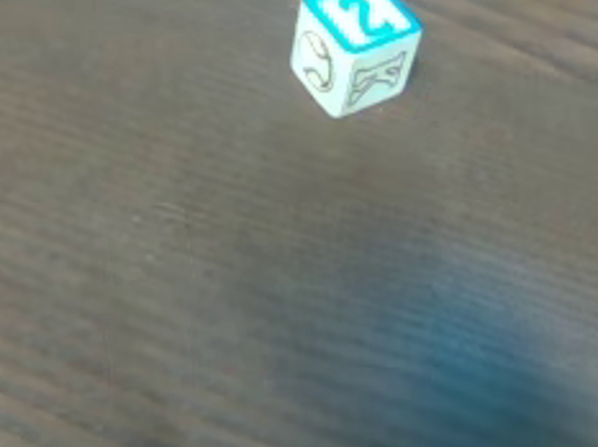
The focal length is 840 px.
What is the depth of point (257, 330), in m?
0.229
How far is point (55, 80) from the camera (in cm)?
27.6
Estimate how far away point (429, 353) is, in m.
0.230
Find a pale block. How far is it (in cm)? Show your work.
Position in the image: (355, 21)
Endpoints: (293, 68), (415, 20)
Span in the image = sqrt((415 - 293)^2 + (68 - 20)^2) = 131 px
Physical span: about 4.3 cm
Depth = focal length * physical span / span in the image = 840 * 4.3 / 131 = 27.6 cm
